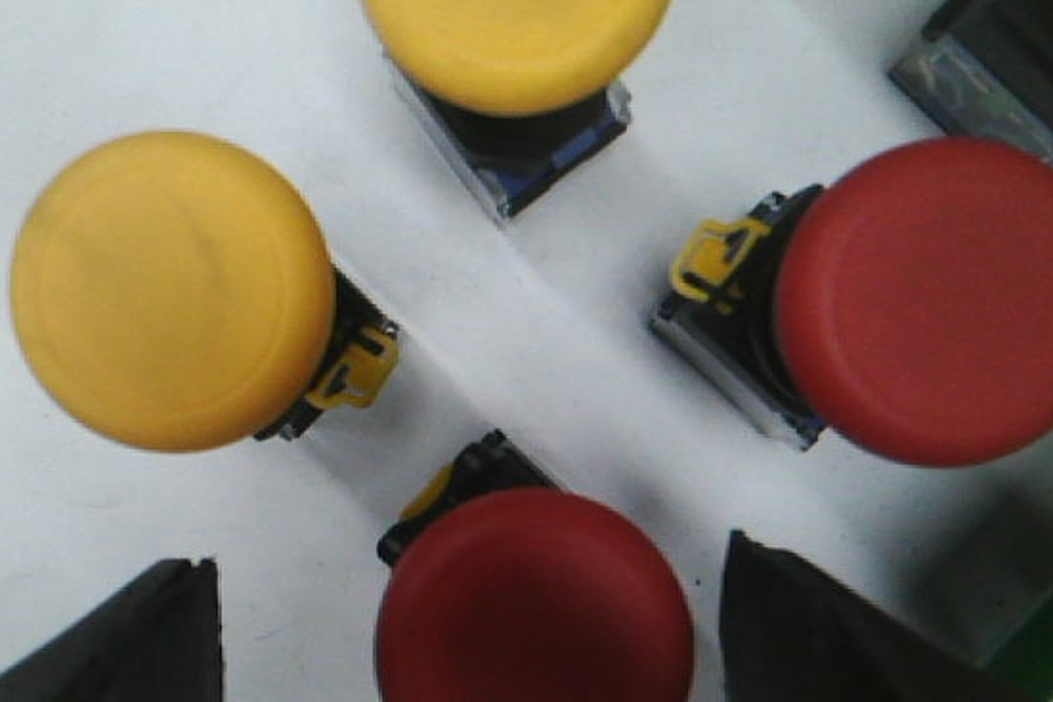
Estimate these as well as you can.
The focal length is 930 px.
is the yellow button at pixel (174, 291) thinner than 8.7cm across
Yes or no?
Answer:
yes
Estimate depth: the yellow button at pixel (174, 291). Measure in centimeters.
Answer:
Around 10.9cm.
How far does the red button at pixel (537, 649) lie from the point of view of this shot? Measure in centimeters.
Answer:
About 11.1cm.
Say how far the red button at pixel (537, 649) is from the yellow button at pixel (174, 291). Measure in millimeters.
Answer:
Somewhere around 60mm.
